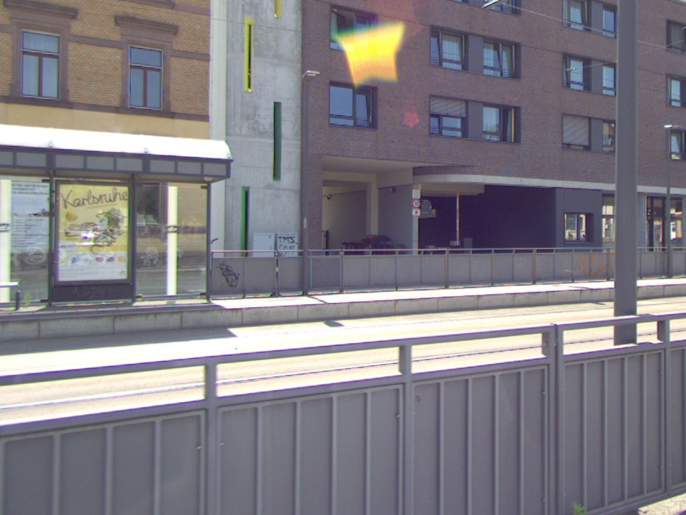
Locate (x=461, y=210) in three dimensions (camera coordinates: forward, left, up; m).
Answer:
(36.55, -7.14, 2.68)

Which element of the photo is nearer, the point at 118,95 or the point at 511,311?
the point at 511,311

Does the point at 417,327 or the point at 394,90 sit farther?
the point at 394,90

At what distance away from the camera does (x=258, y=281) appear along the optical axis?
538 inches

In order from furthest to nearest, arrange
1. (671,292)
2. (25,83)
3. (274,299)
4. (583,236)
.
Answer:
(583,236)
(25,83)
(671,292)
(274,299)

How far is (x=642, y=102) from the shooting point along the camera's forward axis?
3128 cm

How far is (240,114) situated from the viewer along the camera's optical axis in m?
23.4

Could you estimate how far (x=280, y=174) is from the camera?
24.1 m

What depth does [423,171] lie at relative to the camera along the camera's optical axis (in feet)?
90.7

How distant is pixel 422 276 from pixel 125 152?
290 inches

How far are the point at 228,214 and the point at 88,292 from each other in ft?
36.7

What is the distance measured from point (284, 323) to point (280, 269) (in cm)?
271

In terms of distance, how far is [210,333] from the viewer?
1048cm

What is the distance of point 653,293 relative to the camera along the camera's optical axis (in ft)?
50.8

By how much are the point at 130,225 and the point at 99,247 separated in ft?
2.15

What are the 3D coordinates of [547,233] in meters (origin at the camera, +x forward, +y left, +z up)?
(29.65, -10.06, 1.14)

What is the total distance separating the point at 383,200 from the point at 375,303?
19198mm

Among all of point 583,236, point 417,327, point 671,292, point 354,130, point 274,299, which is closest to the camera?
point 417,327

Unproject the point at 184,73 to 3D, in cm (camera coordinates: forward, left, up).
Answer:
(2239, 546, 620)

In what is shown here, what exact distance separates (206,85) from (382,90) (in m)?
6.94

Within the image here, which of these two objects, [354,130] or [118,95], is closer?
[118,95]

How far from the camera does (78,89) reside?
21176 mm

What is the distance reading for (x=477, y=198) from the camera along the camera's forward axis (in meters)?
35.0
